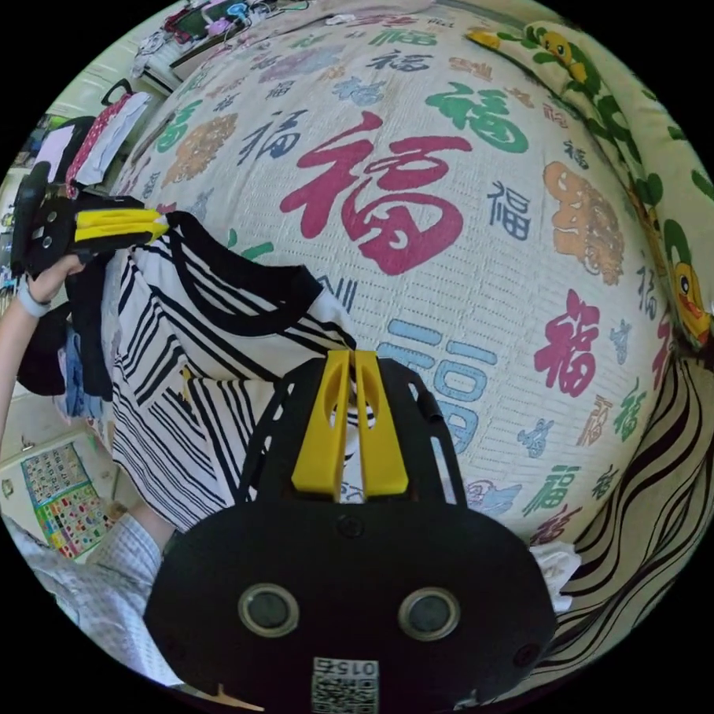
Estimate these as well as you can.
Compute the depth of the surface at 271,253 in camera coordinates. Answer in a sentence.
I'd say 21.7 centimeters.
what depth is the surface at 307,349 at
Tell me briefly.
Roughly 22.0 centimeters.
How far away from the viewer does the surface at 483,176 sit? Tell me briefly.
Around 17.6 centimeters.
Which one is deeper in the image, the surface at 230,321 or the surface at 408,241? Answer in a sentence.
The surface at 230,321, it's more distant.
